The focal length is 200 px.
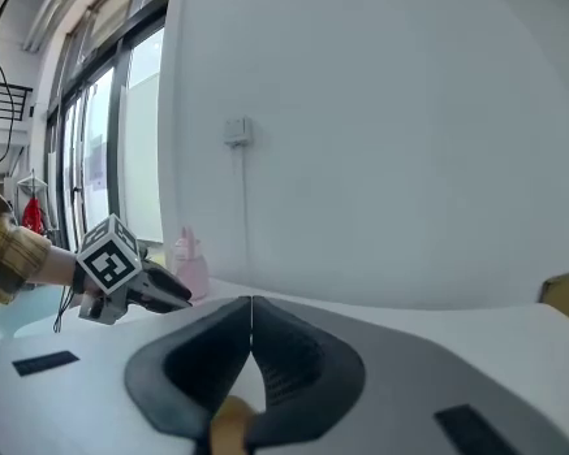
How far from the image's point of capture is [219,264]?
0.69 meters

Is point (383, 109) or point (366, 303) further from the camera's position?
point (366, 303)

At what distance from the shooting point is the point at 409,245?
1.700 ft

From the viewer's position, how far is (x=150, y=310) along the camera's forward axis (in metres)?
0.26

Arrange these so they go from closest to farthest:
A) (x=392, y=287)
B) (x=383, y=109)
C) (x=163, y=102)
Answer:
(x=383, y=109), (x=392, y=287), (x=163, y=102)

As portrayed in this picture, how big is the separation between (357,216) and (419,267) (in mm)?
235

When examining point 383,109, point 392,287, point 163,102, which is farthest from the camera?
point 163,102

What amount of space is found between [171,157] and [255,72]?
46.0 cm

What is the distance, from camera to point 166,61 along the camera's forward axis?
59.1 cm

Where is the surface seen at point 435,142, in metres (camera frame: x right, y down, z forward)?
(0.424, -0.217, 0.452)

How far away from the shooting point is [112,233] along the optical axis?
194mm

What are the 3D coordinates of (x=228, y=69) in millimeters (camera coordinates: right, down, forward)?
(-188, -568, 551)

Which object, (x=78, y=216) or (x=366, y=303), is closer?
(x=366, y=303)

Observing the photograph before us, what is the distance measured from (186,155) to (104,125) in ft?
4.78

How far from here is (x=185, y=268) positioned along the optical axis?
0.48 meters

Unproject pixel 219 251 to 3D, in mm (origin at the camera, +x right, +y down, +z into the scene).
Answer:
(-231, 90, 680)

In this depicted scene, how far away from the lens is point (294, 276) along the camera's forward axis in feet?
2.03

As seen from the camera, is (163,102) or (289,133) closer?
(289,133)

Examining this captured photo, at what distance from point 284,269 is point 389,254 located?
0.31 metres

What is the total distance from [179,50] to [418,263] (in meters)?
1.22

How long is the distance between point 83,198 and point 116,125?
94.8 centimetres

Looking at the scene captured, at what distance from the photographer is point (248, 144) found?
0.59 metres

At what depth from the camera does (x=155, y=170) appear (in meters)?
1.11
